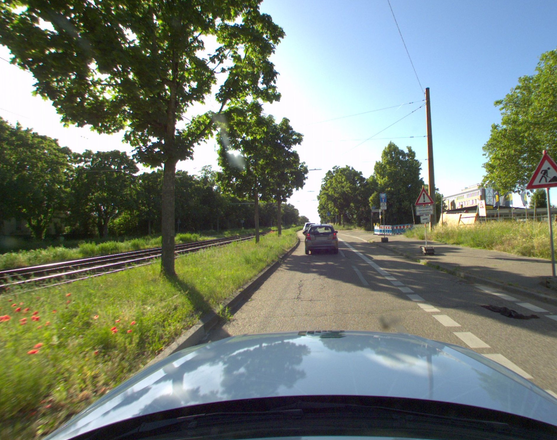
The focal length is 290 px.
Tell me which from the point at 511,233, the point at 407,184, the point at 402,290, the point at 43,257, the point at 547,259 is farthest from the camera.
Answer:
the point at 407,184

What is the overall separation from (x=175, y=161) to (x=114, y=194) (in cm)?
3548

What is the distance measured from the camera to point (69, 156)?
4436cm

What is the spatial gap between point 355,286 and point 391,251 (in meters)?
9.02

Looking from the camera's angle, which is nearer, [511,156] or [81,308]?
[81,308]

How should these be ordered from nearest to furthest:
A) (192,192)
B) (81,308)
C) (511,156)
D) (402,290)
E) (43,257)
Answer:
(81,308)
(402,290)
(43,257)
(511,156)
(192,192)

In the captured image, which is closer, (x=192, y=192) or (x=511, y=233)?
(x=511, y=233)

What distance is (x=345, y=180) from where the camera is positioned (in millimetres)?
48530

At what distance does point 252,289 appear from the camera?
6851 millimetres

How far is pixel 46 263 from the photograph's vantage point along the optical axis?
14.4m

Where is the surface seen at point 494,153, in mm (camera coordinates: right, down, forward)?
(22387, -6870, 26930)

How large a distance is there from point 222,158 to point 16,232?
161 ft

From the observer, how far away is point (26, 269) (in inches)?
496

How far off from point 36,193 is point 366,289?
32575mm

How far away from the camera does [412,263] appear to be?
33.7ft

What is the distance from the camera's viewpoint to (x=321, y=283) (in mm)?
7220

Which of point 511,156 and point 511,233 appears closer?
point 511,233

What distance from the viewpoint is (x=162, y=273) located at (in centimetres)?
746

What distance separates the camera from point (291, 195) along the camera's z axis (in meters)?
26.2

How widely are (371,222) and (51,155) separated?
130 ft

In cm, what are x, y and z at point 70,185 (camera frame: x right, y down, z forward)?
(-3094, -514, 4829)

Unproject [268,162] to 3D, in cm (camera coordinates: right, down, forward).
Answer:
(-47, -308, 1574)

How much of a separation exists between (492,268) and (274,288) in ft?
21.0
